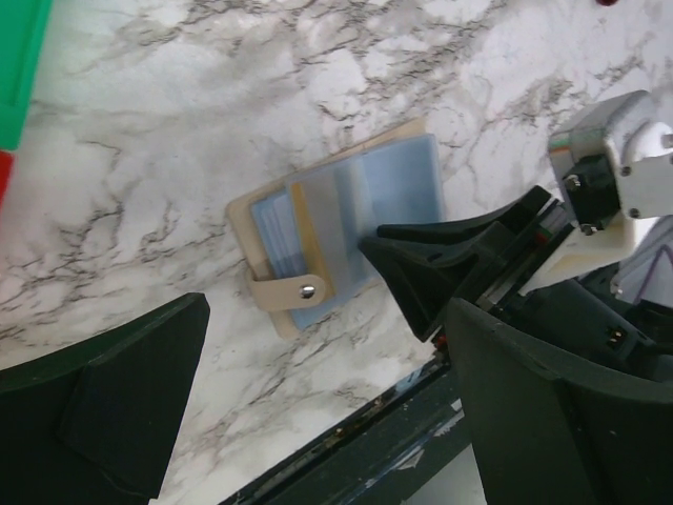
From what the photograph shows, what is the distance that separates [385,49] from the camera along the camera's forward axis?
27.0cm

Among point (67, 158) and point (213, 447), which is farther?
point (213, 447)

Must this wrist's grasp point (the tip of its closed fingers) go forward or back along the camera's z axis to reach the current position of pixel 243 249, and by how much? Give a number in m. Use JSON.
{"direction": "forward", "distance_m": 0.103}

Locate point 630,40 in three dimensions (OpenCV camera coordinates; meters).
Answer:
(0.310, -0.231, 0.434)

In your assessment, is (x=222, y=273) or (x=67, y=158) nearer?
(x=67, y=158)

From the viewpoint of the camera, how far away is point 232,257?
0.821 feet

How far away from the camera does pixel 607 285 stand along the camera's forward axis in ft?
1.813

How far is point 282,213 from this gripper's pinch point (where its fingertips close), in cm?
11.6

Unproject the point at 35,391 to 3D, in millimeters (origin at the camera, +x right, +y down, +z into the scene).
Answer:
(-50, 22, 67)

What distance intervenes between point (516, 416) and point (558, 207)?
5.59 inches

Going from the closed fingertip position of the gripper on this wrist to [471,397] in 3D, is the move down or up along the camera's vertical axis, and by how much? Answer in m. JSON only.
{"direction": "down", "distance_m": 0.022}

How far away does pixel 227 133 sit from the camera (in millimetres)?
228

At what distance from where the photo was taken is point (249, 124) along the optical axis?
0.767 ft

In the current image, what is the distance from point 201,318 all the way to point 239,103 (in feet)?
0.442

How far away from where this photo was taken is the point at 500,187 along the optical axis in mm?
377

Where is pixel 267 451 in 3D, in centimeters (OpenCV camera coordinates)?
(-5.4, 14.7, 30.9)

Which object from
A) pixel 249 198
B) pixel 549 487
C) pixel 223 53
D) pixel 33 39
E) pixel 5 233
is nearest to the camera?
pixel 549 487

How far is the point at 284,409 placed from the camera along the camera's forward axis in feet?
1.007

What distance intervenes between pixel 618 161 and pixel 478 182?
0.225 metres

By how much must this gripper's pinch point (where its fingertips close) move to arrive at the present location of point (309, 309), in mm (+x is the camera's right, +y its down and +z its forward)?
(-14, 17, 137)

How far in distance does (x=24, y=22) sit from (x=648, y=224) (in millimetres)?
229

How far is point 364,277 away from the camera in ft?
0.986

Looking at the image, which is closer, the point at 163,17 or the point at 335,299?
the point at 163,17

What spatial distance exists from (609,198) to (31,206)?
240 mm

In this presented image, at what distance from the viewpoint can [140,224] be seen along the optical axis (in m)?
0.216

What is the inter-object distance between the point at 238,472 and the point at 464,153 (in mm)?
303

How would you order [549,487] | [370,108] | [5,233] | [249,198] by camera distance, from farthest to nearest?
[370,108] → [249,198] → [5,233] → [549,487]
